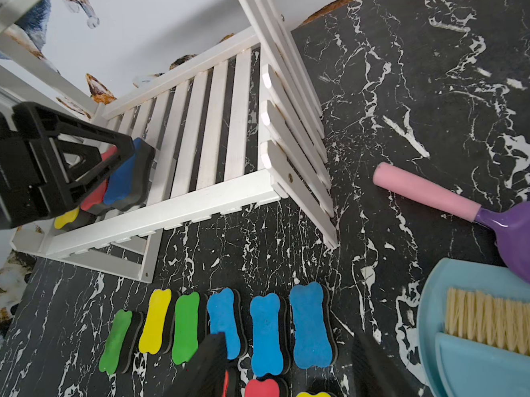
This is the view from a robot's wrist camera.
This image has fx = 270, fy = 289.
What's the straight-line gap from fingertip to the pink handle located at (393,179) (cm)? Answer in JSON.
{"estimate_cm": 22.8}

